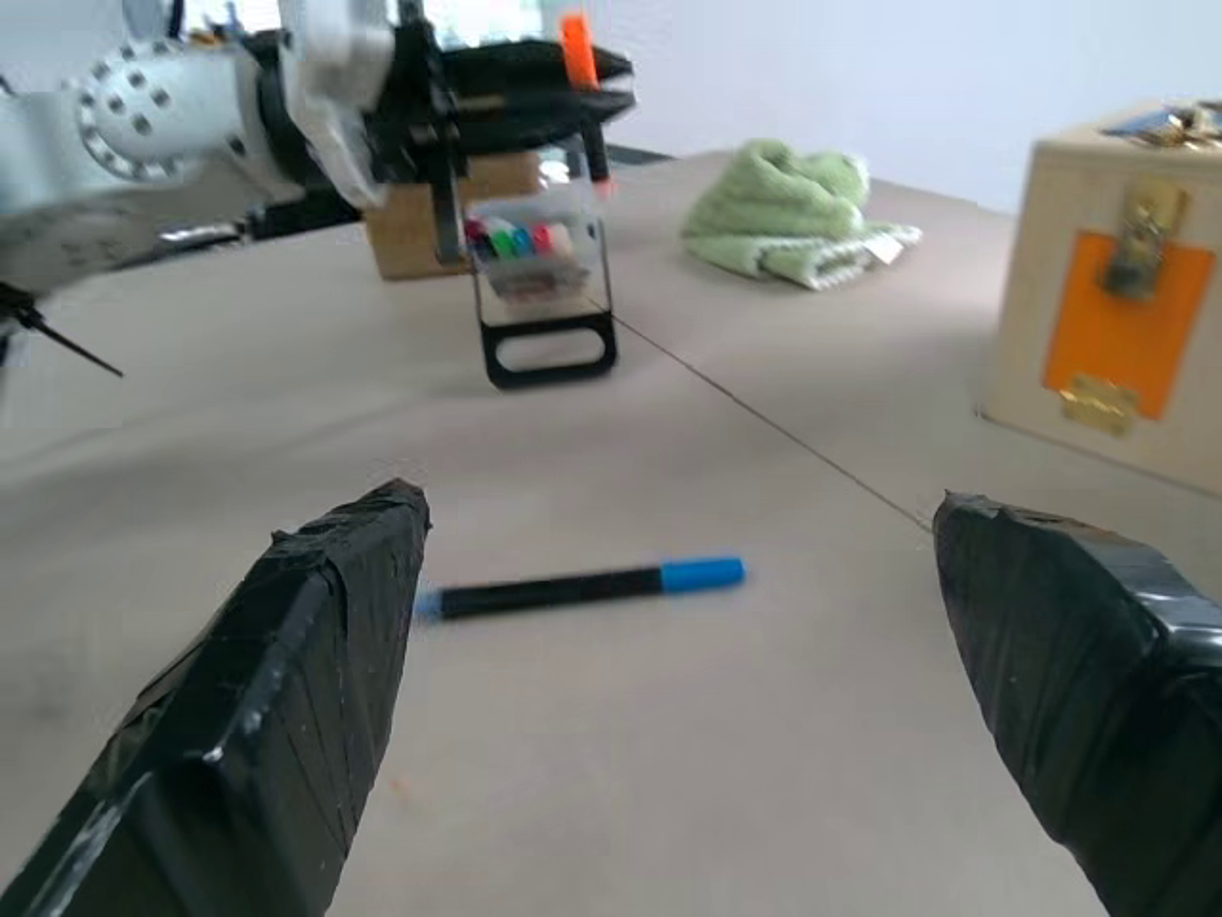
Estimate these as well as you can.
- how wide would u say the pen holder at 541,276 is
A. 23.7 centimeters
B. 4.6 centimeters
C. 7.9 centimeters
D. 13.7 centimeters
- C
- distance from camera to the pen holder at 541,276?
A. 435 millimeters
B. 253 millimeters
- A
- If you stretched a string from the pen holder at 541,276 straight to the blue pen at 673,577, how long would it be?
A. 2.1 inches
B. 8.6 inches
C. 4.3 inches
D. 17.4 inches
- B
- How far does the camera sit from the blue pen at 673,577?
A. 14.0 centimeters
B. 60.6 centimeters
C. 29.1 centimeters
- C
